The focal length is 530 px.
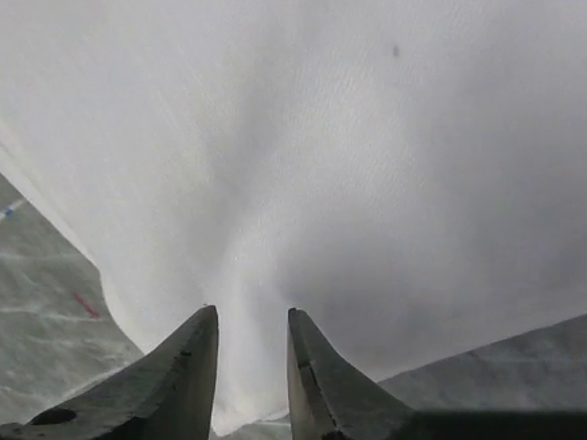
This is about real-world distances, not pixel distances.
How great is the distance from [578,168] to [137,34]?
12.1 cm

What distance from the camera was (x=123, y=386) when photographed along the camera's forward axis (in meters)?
0.087

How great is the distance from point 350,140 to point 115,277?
106 millimetres

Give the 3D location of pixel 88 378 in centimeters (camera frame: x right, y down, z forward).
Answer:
(-9.3, 7.2, 23.2)

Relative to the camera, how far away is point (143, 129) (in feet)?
0.534

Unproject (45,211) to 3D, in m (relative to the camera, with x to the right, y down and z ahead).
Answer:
(-0.091, -0.003, 0.191)

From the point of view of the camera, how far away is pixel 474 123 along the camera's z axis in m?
0.135

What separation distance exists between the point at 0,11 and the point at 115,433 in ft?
0.481

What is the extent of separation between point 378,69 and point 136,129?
0.076 m

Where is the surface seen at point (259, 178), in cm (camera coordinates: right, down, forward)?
(-1.0, -1.2, 15.9)

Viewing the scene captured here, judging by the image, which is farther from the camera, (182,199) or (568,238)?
(182,199)

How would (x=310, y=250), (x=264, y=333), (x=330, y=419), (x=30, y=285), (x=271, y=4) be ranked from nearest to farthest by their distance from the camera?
1. (x=330, y=419)
2. (x=271, y=4)
3. (x=310, y=250)
4. (x=264, y=333)
5. (x=30, y=285)

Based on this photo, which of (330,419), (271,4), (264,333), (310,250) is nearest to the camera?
(330,419)

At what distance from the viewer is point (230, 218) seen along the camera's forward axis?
169 millimetres

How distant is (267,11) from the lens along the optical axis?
13.7 centimetres

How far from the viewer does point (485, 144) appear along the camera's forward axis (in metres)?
0.137

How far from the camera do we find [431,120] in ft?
0.452

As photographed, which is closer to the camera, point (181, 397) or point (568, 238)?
point (181, 397)

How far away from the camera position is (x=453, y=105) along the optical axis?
0.442 feet

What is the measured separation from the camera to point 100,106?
163 millimetres

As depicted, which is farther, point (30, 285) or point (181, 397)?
point (30, 285)

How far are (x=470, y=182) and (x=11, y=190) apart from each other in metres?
0.158

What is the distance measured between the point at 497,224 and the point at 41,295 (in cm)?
17.7
